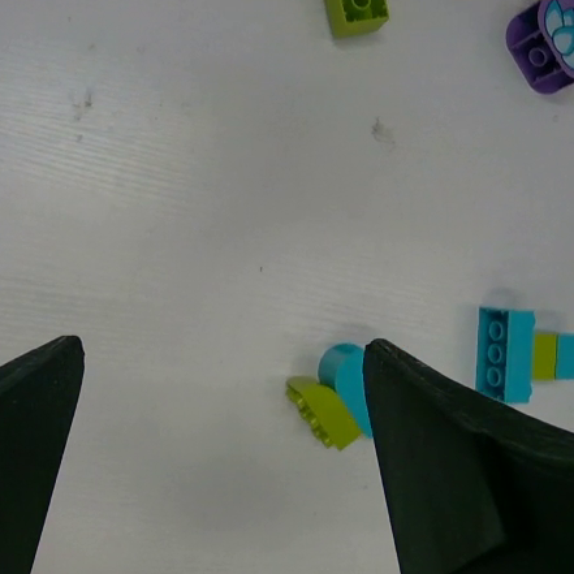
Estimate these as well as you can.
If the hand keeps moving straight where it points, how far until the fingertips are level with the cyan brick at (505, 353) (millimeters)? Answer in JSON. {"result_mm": 102}
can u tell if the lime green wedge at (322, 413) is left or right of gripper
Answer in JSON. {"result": "right"}
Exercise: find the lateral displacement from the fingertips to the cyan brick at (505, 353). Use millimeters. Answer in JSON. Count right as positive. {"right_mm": 184}
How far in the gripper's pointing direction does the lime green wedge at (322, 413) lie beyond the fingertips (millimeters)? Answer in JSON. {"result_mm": 58}
